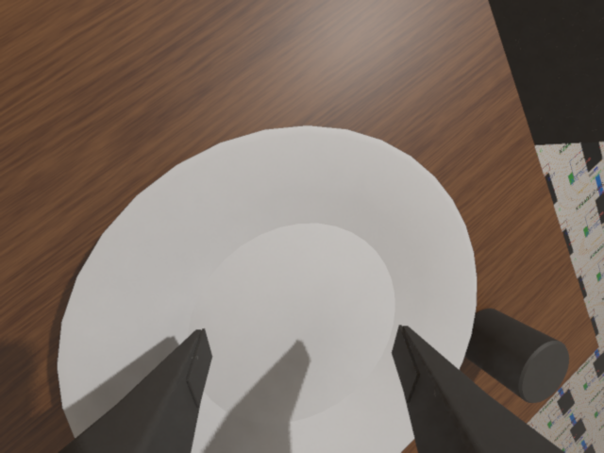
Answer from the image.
what is distance of the spot at (100, 10) to the camera
Answer in inches. Answer in JSON.
=> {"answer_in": 3.9}
What depth does the camera see the cylinder @ (517, 355) at? Answer in inches. Answer in JSON.
=> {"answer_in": 6.2}
Report the depth value at the plate @ (276, 292). Answer in inches. Answer in JSON.
=> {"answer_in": 5.4}
So how far is the plate @ (276, 292) from the cylinder @ (517, 355)? Answer in inches. Answer in JSON.
=> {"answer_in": 5.4}
Is the spot at (14, 18) less than 7.4 inches away from where the picture was taken? Answer in JSON.
=> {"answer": true}
Guess how far the spot at (371, 41) is from the lens. Answer in inches. Answer in JSON.
=> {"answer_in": 5.2}
i need the depth for the spot at (445, 115)
Answer in inches. Answer in JSON.
=> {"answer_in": 6.0}
